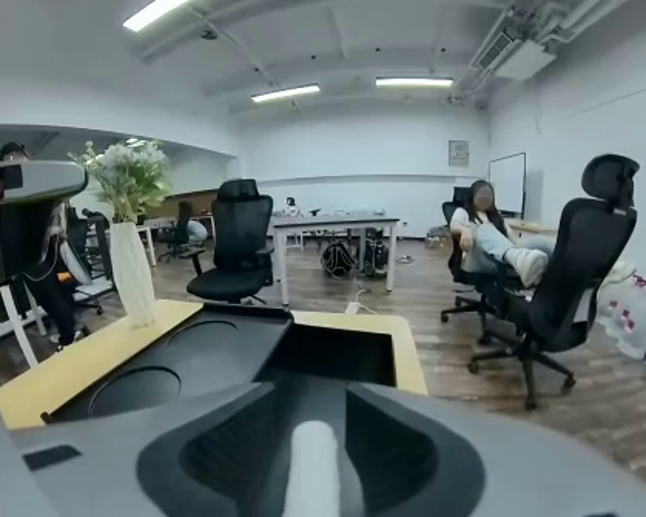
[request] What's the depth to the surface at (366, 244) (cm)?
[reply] 289.2 centimeters
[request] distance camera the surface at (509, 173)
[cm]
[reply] 298.5 centimeters
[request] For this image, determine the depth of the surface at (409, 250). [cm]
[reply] 400.6 centimeters
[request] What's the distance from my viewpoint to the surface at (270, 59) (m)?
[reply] 3.144 meters
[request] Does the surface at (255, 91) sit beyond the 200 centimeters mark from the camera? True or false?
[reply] true
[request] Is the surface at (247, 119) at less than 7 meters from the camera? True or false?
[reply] true
